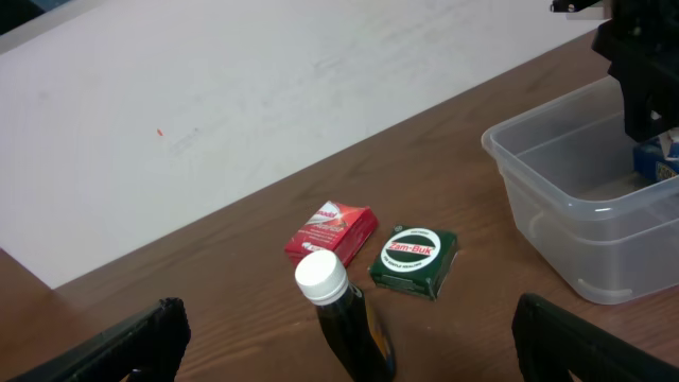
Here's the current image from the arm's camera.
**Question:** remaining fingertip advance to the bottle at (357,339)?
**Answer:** 8.8 cm

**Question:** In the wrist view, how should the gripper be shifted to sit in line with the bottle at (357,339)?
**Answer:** right: 1.1 cm, down: 11.2 cm

